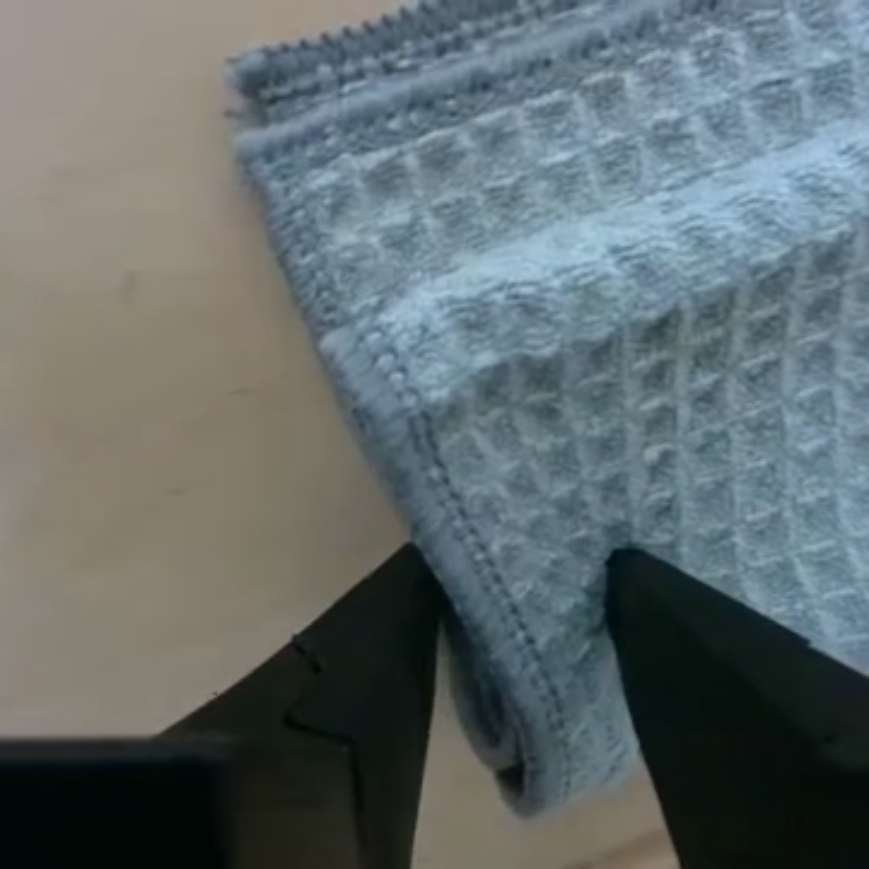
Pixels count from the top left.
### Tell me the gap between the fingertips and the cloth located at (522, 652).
~14 mm

